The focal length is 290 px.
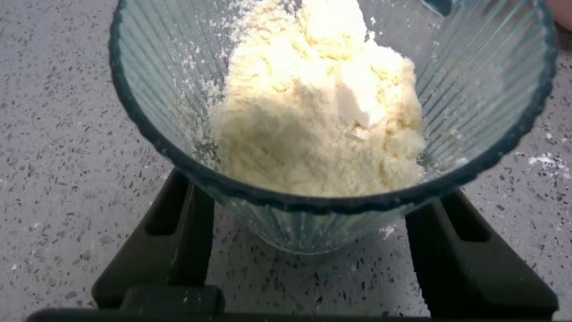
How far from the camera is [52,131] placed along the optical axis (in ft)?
0.602

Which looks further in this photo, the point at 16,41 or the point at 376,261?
the point at 16,41

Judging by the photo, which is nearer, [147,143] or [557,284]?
[557,284]

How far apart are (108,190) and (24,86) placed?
0.368ft

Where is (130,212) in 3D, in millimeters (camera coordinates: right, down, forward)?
(-83, 29, 159)

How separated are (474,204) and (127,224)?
18.3 centimetres

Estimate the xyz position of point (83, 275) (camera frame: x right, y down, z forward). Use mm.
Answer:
(-101, 59, 146)

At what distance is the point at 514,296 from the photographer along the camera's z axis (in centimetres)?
6.7

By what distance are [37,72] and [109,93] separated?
6.2 centimetres

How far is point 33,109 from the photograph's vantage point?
19.2 cm

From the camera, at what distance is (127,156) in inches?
6.80

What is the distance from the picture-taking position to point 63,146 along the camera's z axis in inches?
7.02

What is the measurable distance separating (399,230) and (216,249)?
94mm

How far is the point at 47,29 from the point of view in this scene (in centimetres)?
22.4

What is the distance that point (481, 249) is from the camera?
78 millimetres

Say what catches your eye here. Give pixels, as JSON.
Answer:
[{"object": "cup", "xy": [161, 85]}, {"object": "powder", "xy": [312, 116]}]

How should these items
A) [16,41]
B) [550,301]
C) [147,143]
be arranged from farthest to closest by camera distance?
1. [16,41]
2. [147,143]
3. [550,301]

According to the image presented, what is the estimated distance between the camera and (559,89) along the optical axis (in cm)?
17.0
